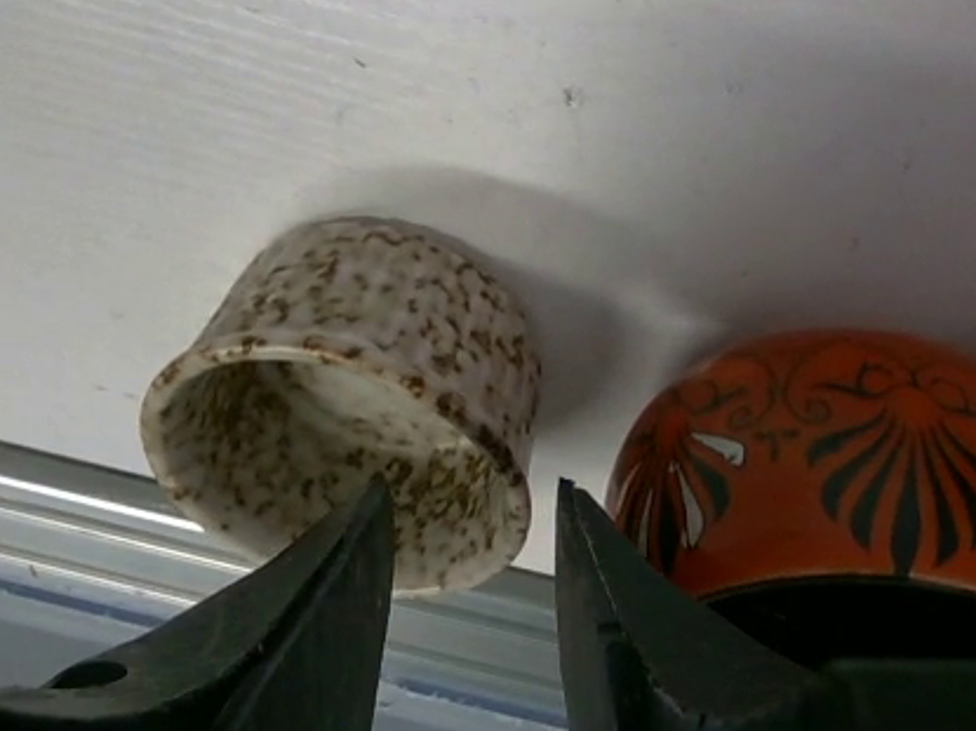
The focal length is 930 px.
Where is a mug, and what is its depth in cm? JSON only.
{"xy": [361, 356], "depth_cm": 14.3}
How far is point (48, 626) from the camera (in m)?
0.32
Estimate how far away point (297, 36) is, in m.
0.15
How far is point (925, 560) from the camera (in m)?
0.12
